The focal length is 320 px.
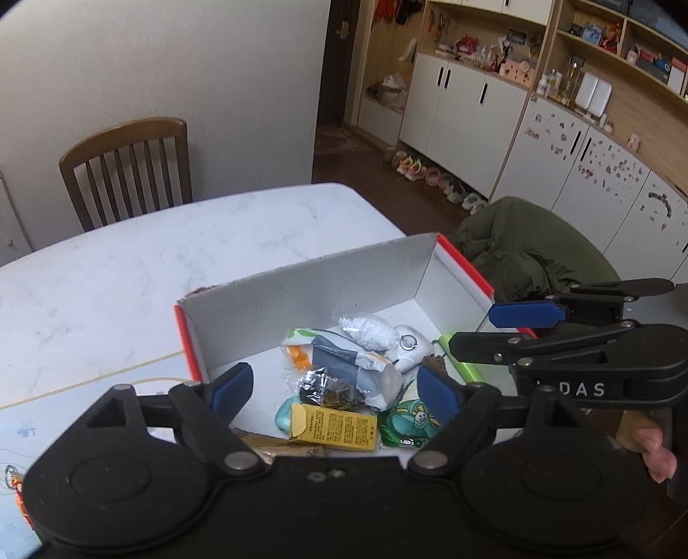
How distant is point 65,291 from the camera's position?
0.341m

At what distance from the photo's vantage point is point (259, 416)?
0.932 feet

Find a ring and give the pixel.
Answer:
(409, 344)

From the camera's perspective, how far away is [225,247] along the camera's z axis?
1.442 feet

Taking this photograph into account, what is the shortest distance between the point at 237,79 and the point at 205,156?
1.034ft

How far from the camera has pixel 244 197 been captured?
1.733ft

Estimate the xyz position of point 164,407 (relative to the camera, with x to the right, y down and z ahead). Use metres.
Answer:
(-0.051, 0.033, 0.080)

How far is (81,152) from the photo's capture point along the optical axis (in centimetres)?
67.0

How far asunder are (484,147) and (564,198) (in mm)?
618

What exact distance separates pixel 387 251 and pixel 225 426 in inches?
10.69

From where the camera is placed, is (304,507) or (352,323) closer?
(304,507)

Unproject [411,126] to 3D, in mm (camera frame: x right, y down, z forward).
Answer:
(569, -1298, 2201)

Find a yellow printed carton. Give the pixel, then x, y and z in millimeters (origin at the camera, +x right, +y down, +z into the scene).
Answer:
[333, 428], at (-3, 109, 245)

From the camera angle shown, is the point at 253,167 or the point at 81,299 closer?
the point at 81,299

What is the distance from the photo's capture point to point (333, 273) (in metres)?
0.305

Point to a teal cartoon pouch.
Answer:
[411,419]

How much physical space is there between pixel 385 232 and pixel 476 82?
1.805 metres

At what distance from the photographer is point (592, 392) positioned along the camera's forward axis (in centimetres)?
9.3

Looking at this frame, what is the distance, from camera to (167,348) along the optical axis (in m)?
0.318

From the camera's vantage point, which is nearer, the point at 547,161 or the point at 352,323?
the point at 352,323

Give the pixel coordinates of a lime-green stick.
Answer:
(462, 367)
